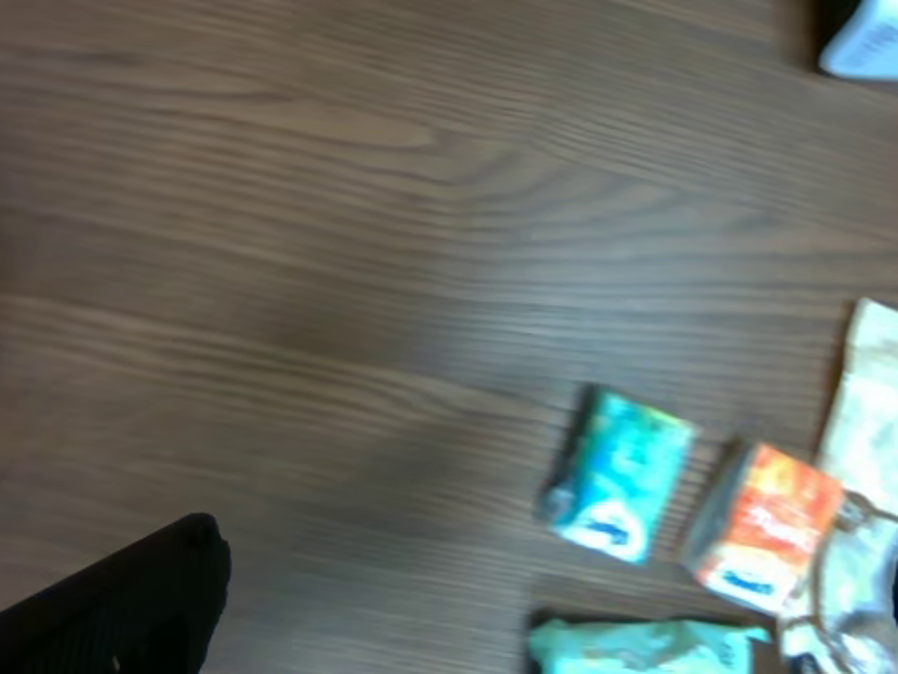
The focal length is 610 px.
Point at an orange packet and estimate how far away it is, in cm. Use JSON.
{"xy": [769, 508], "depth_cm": 29.1}
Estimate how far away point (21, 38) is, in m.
0.29
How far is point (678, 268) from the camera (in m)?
0.32
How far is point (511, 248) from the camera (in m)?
0.31
